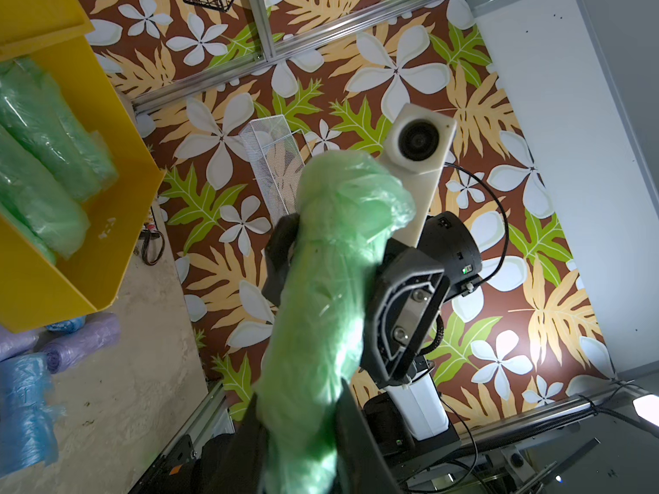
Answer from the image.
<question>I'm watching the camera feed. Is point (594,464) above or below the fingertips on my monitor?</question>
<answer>below</answer>
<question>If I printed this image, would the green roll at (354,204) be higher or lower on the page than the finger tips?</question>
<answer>higher</answer>
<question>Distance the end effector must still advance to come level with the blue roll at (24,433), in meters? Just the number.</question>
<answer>0.104</answer>
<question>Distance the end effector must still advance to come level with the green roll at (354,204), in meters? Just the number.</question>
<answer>0.035</answer>
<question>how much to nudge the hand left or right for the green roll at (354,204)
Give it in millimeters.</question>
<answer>right 18</answer>
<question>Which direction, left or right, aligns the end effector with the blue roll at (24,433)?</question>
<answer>left</answer>
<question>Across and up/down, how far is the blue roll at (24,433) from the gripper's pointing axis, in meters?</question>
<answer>left 0.269 / down 0.200</answer>
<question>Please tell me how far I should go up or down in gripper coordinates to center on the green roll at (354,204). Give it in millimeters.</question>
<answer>up 49</answer>
